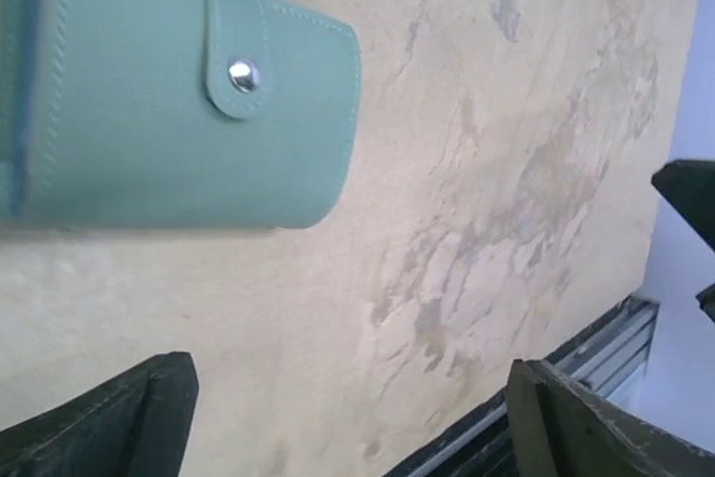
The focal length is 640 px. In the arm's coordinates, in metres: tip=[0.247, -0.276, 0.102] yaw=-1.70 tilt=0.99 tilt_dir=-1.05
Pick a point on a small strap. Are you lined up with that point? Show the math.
Small strap: at (237, 40)
Where the gripper would land if lowered straight down: (135, 282)
Gap right in the picture: about 0.020 m
Gap up in the picture: about 0.073 m
Picture right, in the arm's axes = (cos(yaw), sin(yaw)) = (cos(-1.70), sin(-1.70)) = (-0.129, -0.992)
Picture up, in the arm's axes = (-sin(yaw), cos(yaw)) = (0.992, -0.129)
Move = gap right * picture right + gap up * picture up = 0.020 * (-0.129, -0.992) + 0.073 * (0.992, -0.129) = (0.070, -0.029) m
Goal = tip + move = (0.247, -0.276) + (0.070, -0.029) = (0.317, -0.305) m
Distance to move = sqrt(0.070^2 + (-0.029)^2) = 0.076 m
Lined up (within 0.02 m)? 0.076 >= 0.02, so no
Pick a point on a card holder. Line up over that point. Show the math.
Card holder: at (180, 83)
Where the gripper would land if lowered straight down: (135, 282)
Gap right in the picture: about 0.001 m
Gap up in the picture: about 0.063 m
Picture right, in the arm's axes = (cos(yaw), sin(yaw)) = (cos(-1.70), sin(-1.70)) = (-0.129, -0.992)
Picture up, in the arm's axes = (-sin(yaw), cos(yaw)) = (0.992, -0.129)
Move = gap right * picture right + gap up * picture up = 0.001 * (-0.129, -0.992) + 0.063 * (0.992, -0.129) = (0.062, -0.009) m
Goal = tip + move = (0.247, -0.276) + (0.062, -0.009) = (0.309, -0.285) m
Distance to move = sqrt(0.062^2 + (-0.009)^2) = 0.063 m
Lined up already (within 0.02 m)? 0.063 >= 0.02, so no
